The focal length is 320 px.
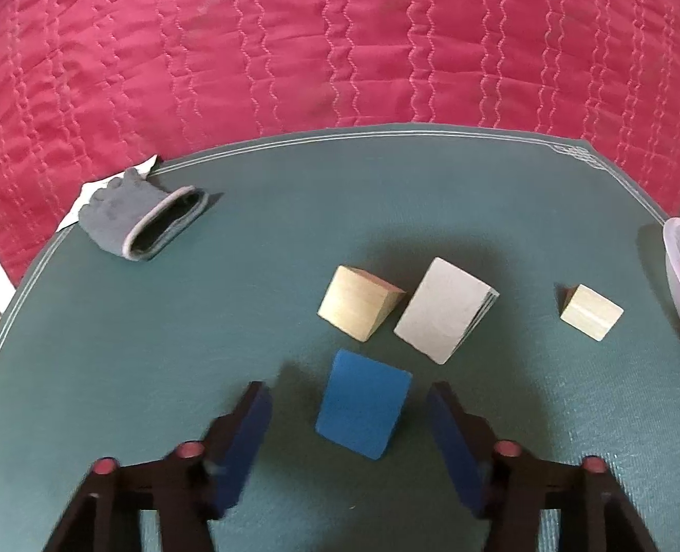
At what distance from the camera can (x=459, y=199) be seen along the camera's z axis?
9.16 inches

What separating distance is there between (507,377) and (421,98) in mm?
361

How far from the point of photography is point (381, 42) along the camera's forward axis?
1.003 ft

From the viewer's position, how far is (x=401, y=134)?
1.117 ft

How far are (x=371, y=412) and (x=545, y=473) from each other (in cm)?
6.6

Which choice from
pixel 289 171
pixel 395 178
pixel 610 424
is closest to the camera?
pixel 610 424

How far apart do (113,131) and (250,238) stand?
0.33 m

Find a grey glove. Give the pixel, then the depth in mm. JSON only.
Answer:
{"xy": [144, 220], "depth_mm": 199}

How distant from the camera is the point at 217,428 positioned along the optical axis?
0.08m

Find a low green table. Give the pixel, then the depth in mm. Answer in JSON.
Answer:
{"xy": [195, 354], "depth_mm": 150}

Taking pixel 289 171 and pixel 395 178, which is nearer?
pixel 395 178

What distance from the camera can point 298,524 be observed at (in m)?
0.09

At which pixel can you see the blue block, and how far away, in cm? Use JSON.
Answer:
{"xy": [363, 403], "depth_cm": 10.9}

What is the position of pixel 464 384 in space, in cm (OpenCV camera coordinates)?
(5.5, 4.7, 12.6)

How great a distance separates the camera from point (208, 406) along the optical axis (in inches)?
5.04

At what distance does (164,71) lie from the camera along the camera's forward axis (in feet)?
0.96

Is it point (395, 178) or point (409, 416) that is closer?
point (409, 416)

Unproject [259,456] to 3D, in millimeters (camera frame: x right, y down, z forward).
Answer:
(-34, 73, 111)

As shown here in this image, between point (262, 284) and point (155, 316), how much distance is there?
0.07 metres

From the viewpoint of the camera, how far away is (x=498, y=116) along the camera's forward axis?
1.195 feet
